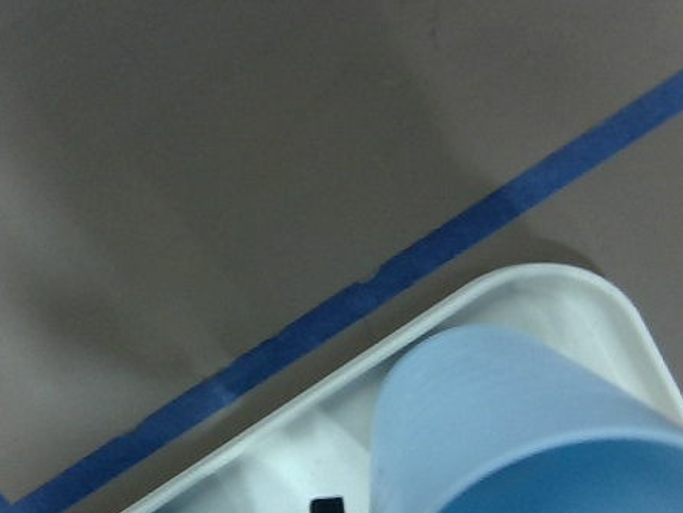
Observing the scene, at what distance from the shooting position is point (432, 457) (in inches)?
5.44

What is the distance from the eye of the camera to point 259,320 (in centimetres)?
19.5

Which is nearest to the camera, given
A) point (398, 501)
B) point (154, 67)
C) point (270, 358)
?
point (398, 501)

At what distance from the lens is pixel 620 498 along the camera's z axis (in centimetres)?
17.2

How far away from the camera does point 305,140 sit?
0.187m

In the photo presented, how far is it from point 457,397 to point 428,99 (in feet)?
0.261

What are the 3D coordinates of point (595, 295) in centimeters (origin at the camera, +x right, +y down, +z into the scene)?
(7.0, 1.1, 20.0)

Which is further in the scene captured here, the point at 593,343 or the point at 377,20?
the point at 593,343

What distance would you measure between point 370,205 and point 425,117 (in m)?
0.027

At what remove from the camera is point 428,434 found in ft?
0.487

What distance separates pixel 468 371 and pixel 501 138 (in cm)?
6.6

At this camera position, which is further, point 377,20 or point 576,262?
point 576,262

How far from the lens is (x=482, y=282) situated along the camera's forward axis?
0.193 m

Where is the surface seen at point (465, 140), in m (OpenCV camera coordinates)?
(0.033, -0.031, 0.194)

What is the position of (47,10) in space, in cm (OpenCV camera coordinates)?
(-7.0, -5.9, 17.1)

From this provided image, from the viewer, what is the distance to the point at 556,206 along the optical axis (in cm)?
20.2

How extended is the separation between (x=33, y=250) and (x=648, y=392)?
0.578ft

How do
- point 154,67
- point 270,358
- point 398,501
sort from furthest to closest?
point 270,358 > point 154,67 > point 398,501

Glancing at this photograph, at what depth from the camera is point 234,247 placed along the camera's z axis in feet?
0.622

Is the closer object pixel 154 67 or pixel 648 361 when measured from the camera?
pixel 154 67

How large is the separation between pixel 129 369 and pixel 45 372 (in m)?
0.022

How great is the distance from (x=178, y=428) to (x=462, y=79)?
0.122 meters

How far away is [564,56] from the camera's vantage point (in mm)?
194
